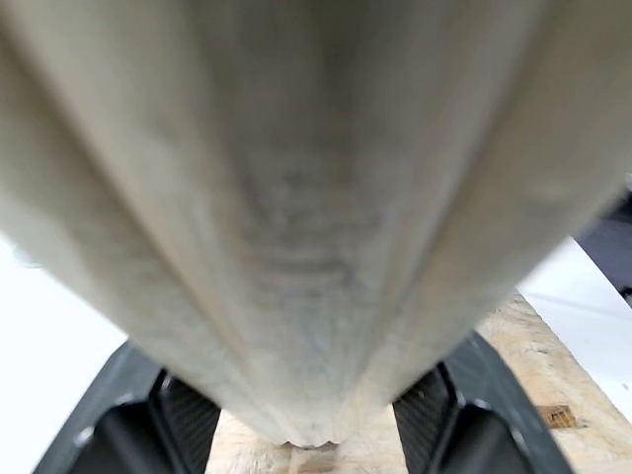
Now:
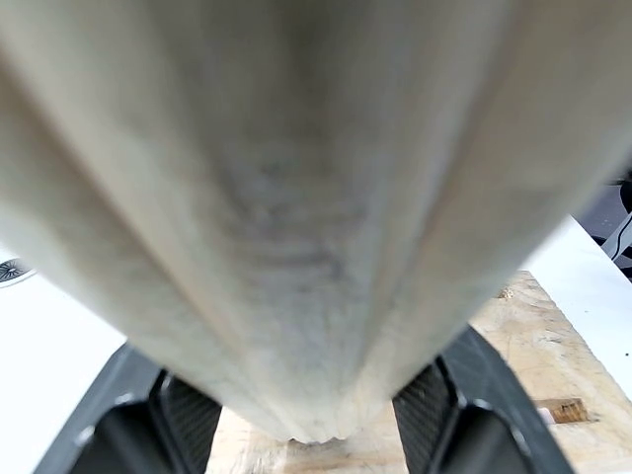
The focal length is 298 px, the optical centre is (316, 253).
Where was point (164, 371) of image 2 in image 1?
on the gripper
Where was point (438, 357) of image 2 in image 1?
on the gripper
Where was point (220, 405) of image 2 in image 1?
on the gripper
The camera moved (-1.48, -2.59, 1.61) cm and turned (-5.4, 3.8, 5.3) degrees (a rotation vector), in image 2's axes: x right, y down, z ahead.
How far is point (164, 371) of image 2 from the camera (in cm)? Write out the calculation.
Same point in image 1: it moves with the camera, so can't triangulate
Estimated depth ~ 5.5 cm
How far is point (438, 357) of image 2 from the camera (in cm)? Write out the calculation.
Same point in image 1: it moves with the camera, so can't triangulate
Estimated depth ~ 5.8 cm
